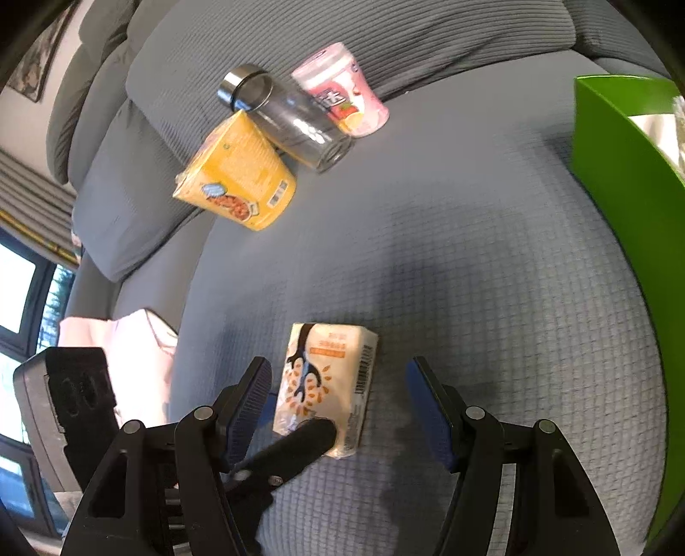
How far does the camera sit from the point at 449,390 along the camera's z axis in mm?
88

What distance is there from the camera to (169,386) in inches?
12.59

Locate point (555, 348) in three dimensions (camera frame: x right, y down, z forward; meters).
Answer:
(0.106, 0.028, 0.095)

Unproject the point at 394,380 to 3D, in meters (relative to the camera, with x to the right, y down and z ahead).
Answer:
(0.030, 0.049, 0.140)

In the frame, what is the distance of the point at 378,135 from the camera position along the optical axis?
240 millimetres

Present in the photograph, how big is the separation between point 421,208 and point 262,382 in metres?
0.150

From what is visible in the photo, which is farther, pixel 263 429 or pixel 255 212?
pixel 255 212

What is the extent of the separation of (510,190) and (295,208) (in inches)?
8.11

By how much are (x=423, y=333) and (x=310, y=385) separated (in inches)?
2.71

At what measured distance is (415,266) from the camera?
0.160 metres

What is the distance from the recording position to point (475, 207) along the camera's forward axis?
5.87 inches

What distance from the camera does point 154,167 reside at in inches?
14.45

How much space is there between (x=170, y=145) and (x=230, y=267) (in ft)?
0.955

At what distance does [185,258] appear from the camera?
1.382 ft

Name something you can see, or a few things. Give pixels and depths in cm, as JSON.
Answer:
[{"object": "pack", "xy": [330, 372], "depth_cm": 13.6}, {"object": "pink cloth", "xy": [137, 351], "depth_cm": 38.0}]

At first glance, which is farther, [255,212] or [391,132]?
[255,212]

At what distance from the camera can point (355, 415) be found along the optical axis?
0.131m

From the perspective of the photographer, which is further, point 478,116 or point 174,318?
point 174,318
